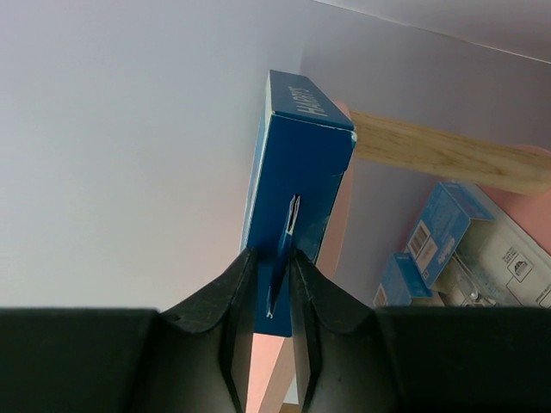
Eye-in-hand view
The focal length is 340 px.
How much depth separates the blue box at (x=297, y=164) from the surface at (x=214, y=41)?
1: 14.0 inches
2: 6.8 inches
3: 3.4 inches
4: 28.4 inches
2
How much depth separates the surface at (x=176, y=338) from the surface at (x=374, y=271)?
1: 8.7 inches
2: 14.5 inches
2
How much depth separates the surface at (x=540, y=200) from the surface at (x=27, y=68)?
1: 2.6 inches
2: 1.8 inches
1
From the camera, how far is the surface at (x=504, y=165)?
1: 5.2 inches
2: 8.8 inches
2
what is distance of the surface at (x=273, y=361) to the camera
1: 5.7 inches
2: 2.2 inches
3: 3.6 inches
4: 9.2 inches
4
